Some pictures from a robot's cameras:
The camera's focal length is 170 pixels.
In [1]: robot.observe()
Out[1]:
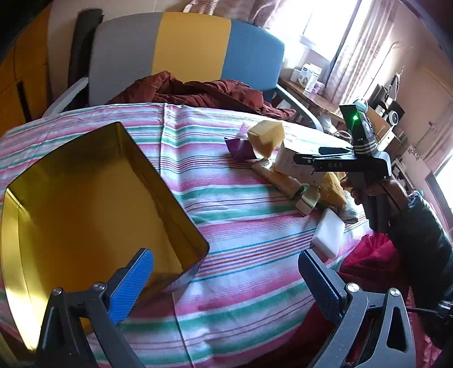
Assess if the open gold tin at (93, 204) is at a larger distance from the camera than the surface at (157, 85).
no
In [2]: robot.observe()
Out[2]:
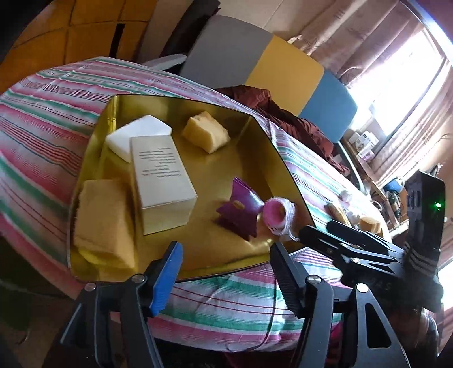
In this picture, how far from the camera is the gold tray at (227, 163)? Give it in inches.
11.3
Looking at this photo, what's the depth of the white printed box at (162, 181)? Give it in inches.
5.8
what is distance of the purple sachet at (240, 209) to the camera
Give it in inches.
8.0
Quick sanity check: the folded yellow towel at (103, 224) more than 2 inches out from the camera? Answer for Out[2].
yes
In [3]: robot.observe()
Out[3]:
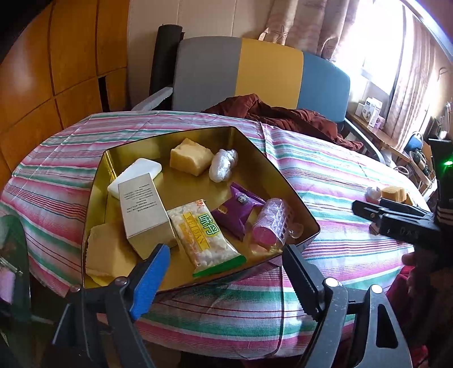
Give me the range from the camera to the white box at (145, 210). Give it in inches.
7.0
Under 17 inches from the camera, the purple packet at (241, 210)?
yes
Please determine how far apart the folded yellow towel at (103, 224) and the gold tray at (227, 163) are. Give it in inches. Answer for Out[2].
8.6
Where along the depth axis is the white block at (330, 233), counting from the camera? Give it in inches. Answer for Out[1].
10.4
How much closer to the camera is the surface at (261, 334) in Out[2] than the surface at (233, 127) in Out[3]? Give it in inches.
7.3
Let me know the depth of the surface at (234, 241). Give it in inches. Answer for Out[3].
8.8
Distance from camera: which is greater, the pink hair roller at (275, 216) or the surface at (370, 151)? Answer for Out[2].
surface at (370, 151)
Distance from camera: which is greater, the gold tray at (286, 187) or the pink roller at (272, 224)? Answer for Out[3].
gold tray
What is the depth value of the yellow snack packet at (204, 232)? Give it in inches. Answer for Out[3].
7.8
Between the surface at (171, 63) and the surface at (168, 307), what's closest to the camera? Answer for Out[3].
surface at (168, 307)
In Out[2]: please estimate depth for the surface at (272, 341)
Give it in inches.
6.3
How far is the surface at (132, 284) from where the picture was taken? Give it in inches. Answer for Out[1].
3.1
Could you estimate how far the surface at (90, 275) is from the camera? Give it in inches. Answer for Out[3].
4.7
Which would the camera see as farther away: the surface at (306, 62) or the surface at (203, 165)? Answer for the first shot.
surface at (306, 62)
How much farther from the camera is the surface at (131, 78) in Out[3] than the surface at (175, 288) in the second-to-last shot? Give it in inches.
33.8
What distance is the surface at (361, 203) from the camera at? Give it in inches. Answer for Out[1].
8.9
